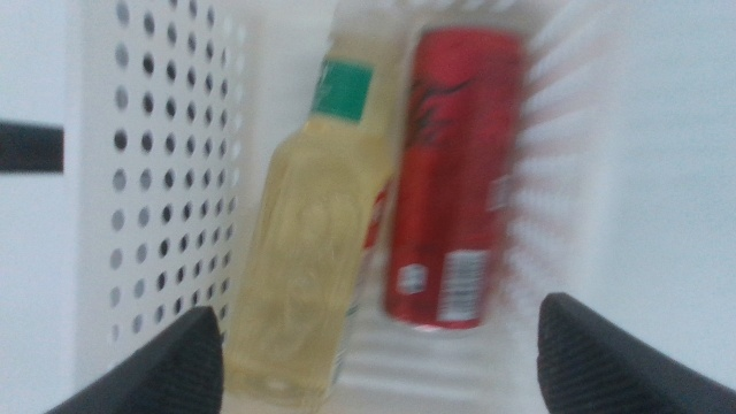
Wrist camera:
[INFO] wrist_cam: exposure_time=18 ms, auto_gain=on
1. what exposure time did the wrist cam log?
18 ms
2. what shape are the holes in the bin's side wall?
Round
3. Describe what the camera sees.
A blurry view into a white perforated bin holding a yellowish bottle with a green band next to a red can, with dark gripper tips at the lower edges.
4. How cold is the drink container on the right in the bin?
Can't tell its temperature from a photo.
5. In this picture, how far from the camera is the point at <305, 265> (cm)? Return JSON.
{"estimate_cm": 23.4}
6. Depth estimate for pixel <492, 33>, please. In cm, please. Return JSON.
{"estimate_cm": 23.5}
